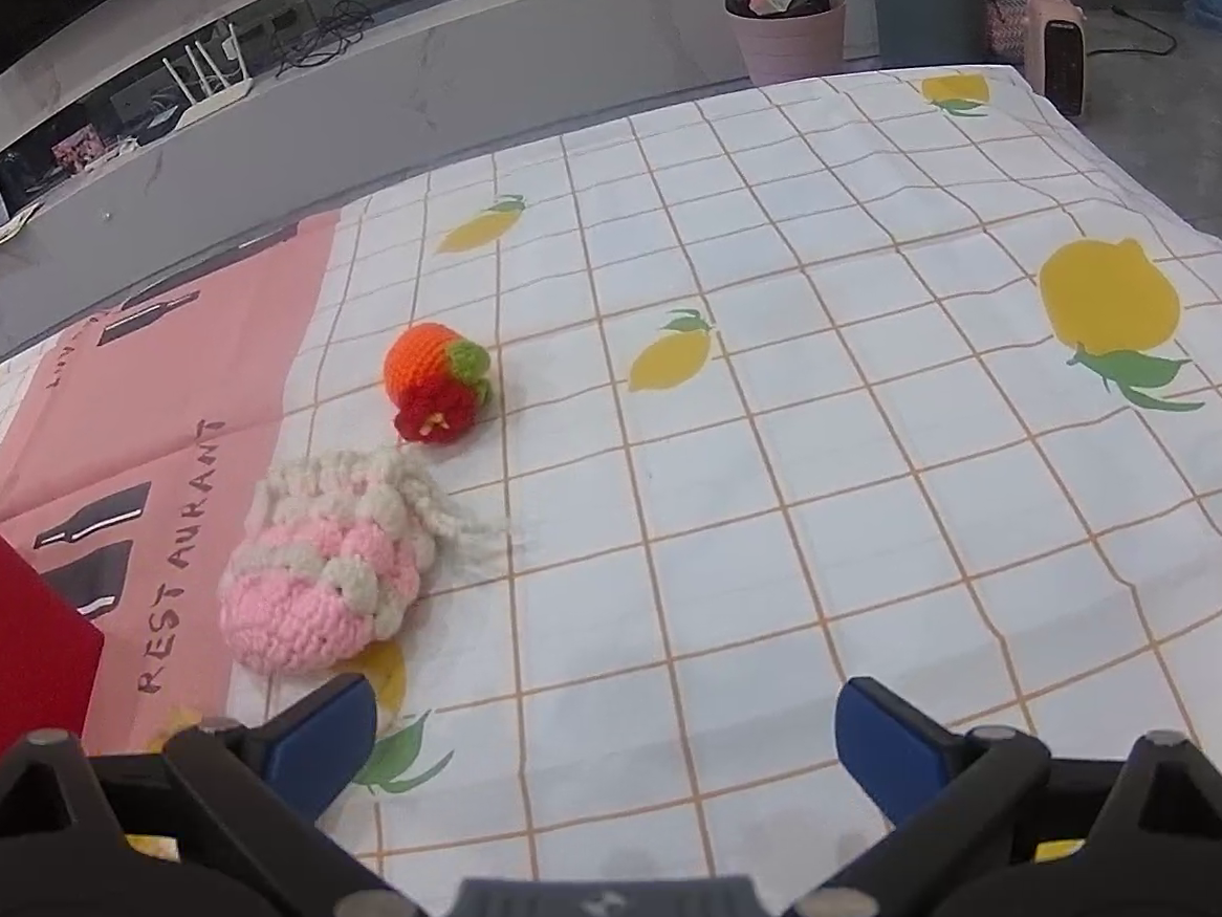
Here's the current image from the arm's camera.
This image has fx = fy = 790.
The red flower width?
[a] 1.3 inches [b] 0.7 inches [c] 0.4 inches
a
Need to know the nearer one: the lemon-print cloth or the red flower.
[a] the red flower [b] the lemon-print cloth
b
Along the viewing direction, how far away is the pink mat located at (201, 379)?
[a] 7.3 inches [b] 11.0 inches [c] 16.5 inches
c
